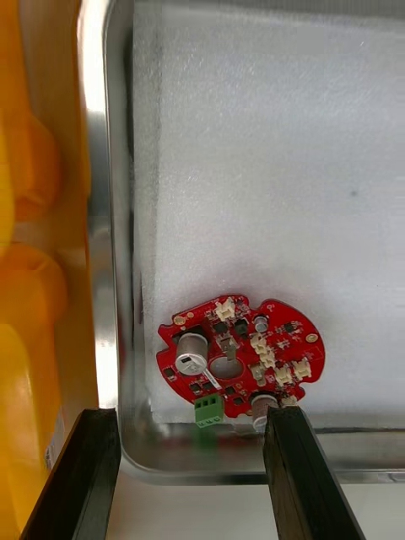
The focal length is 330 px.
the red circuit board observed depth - 171 millimetres
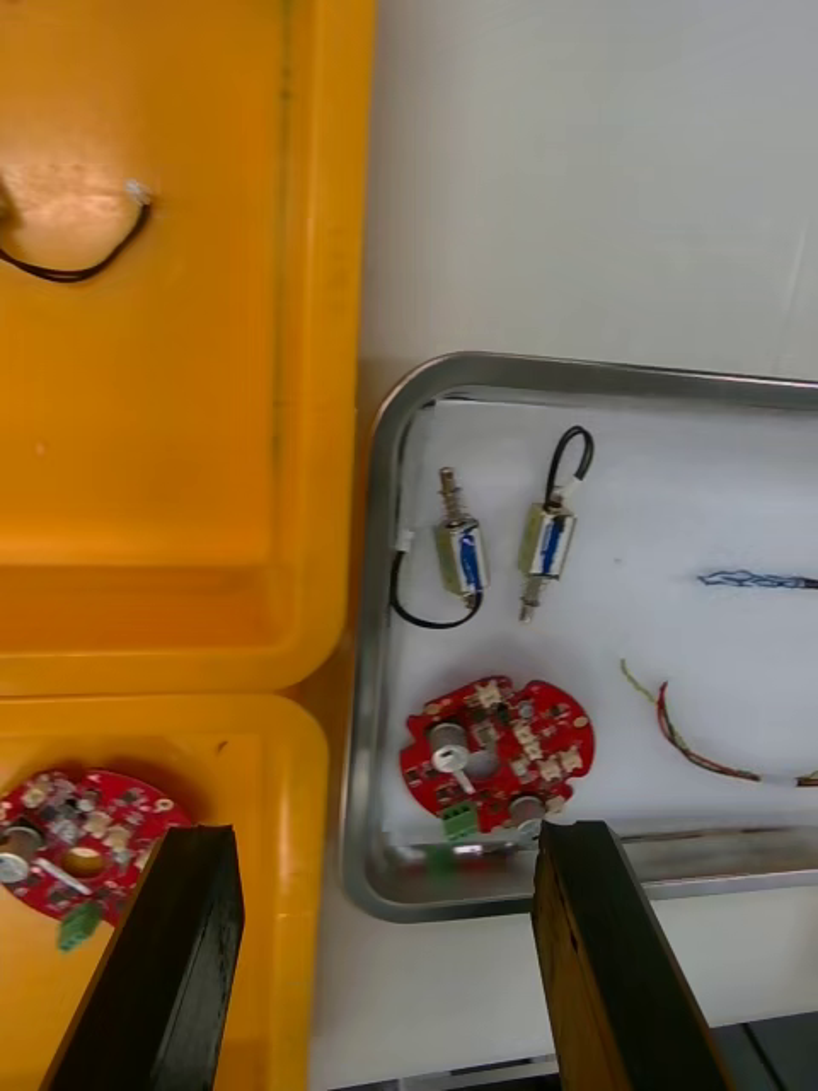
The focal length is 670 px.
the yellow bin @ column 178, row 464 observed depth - 259 millimetres
